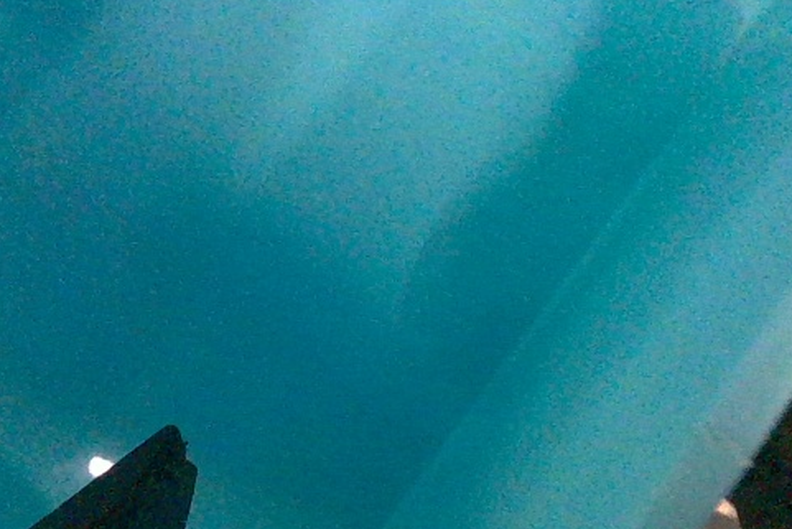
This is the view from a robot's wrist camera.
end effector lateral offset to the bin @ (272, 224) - left by 0.041 m
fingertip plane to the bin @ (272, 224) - 0.070 m
